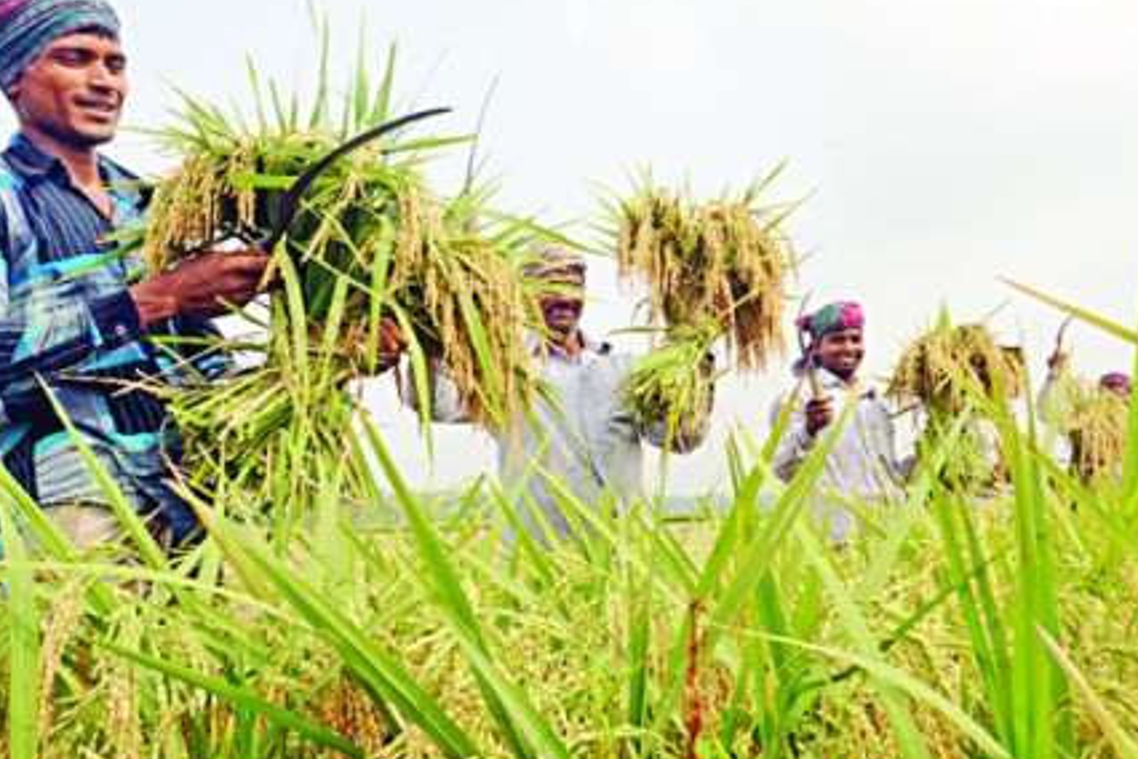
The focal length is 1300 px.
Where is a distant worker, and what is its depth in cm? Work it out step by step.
Pixel: (567, 415)
Edge pixels: (551, 247), (578, 533)
Size in the image = √((578 - 551)² + (533 - 247)²) = 287 px
Actual size ≈ 76.7 cm
Distance from the camera = focal length · actual size / size in the image = 1300 · 76.7 / 287 = 347.4 cm
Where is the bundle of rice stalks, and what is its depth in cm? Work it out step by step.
Pixel: (335, 281)
Edge pixels: (271, 94), (351, 463)
Size in the image = √((351 - 271)² + (463 - 94)²) = 378 px
Actual size ≈ 49.0 cm
Distance from the camera = focal length · actual size / size in the image = 1300 · 49.0 / 378 = 168.5 cm
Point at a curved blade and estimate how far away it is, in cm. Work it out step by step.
Pixel: (329, 161)
Edge pixels: (260, 244), (444, 108)
Size in the image = √((444 - 260)² + (244 - 108)²) = 229 px
Actual size ≈ 28.5 cm
Distance from the camera = focal length · actual size / size in the image = 1300 · 28.5 / 229 = 161.8 cm
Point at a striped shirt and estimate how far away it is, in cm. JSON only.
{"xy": [36, 327], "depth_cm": 175.4}
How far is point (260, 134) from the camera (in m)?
1.732
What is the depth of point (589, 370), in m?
3.851
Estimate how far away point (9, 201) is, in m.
1.879
